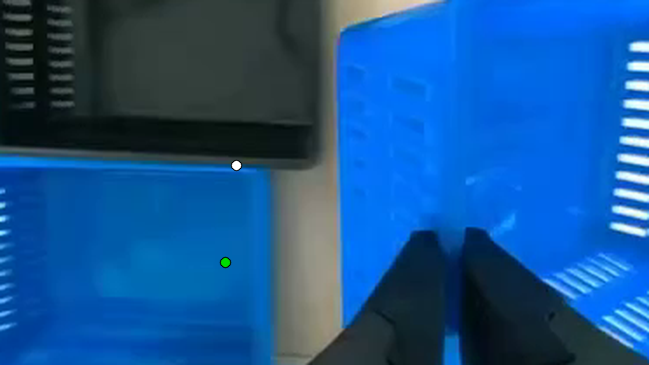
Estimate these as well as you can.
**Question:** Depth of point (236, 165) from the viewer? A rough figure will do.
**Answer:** Roughly 0.25 m.

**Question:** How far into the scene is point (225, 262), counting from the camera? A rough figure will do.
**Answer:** I'd estimate 0.34 m.

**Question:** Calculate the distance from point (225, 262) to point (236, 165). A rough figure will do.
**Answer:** Best guess: 0.10 m.

